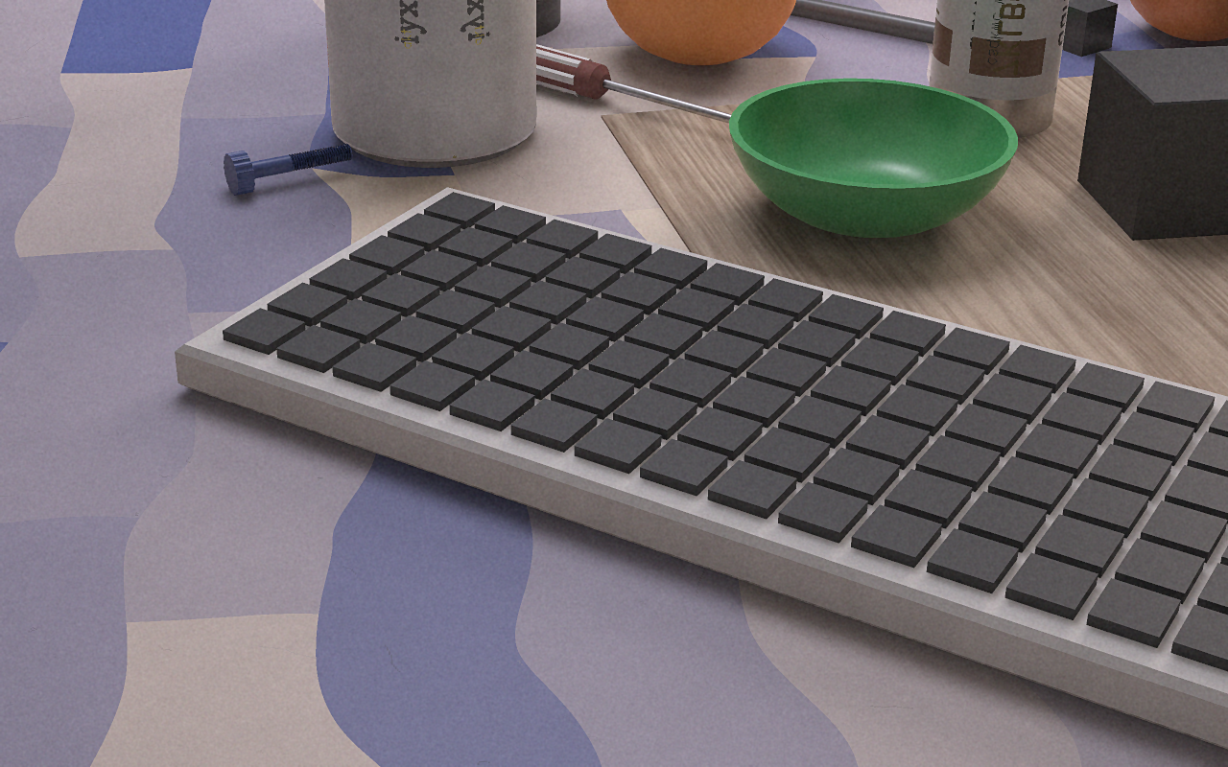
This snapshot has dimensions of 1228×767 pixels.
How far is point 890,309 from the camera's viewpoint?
56.1 cm

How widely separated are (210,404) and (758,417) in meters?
0.153

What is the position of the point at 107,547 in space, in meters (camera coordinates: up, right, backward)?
(-0.040, -0.124, -0.476)

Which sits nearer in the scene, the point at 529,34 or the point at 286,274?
the point at 286,274

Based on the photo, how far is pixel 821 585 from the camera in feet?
1.484

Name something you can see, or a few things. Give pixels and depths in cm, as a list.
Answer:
- block (1089, 26): 78.4 cm
- bolt (249, 171): 65.1 cm

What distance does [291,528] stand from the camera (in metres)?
0.485

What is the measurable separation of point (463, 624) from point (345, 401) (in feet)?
0.284

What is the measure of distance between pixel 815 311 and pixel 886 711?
15.6 centimetres

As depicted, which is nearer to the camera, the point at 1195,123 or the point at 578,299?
the point at 578,299

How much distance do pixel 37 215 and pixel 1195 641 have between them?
1.317ft

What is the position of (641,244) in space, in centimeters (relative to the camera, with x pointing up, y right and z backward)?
(4.2, 0.8, -58.9)

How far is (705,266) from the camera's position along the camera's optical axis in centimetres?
58.0

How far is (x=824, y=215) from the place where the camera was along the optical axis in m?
0.614

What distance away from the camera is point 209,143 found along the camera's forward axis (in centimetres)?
69.7

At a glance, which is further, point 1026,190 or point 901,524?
point 1026,190

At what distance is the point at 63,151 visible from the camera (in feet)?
2.259

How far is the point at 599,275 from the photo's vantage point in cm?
57.0
